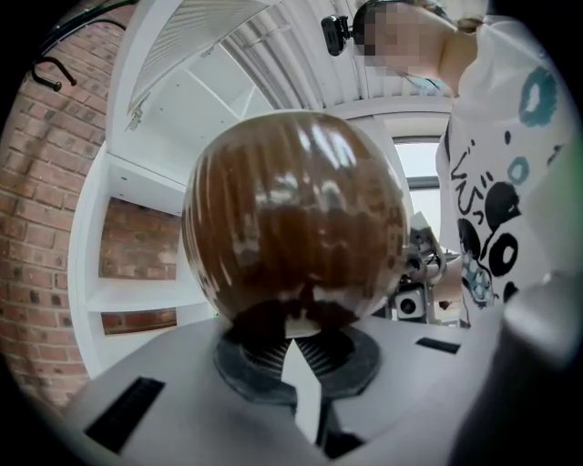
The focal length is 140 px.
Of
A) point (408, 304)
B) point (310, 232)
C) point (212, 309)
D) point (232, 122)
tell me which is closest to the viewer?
point (310, 232)

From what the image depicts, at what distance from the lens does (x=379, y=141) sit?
3.881 feet

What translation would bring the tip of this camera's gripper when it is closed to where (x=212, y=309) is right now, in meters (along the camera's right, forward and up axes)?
(-0.202, 0.178, -0.139)

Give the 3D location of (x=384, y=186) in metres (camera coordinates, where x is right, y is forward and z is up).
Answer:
(0.040, 0.051, 0.020)

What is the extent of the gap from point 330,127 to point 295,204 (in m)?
0.039

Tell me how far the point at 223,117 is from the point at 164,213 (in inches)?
16.57

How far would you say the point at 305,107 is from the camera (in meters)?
1.076

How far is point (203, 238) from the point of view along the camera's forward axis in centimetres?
5.5

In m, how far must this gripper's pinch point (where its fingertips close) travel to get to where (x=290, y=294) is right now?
0.064

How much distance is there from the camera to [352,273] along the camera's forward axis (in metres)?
0.052

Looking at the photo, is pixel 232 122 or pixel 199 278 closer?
pixel 199 278

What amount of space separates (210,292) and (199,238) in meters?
0.030

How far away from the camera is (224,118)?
38.0 centimetres

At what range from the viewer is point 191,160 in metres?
0.464

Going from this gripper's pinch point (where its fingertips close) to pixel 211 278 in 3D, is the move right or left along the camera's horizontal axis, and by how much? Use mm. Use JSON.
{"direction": "left", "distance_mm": 45}

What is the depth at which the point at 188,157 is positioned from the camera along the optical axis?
0.448 metres

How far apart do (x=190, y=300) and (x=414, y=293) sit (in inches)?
15.10

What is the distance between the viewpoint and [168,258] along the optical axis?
430 millimetres

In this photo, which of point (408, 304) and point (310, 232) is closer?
point (310, 232)

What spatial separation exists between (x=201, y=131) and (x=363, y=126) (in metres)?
1.761

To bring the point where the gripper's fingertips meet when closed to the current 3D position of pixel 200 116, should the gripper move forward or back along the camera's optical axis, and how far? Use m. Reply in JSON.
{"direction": "forward", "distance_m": 0.242}

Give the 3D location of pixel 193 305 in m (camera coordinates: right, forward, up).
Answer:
(-0.271, 0.310, -0.204)

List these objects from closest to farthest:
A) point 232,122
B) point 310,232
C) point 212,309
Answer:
point 310,232 < point 212,309 < point 232,122

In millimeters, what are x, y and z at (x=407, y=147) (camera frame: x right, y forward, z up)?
(1606, 1376, 1169)

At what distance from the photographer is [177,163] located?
408 millimetres

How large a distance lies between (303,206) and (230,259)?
0.035m

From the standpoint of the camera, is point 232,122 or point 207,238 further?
point 232,122
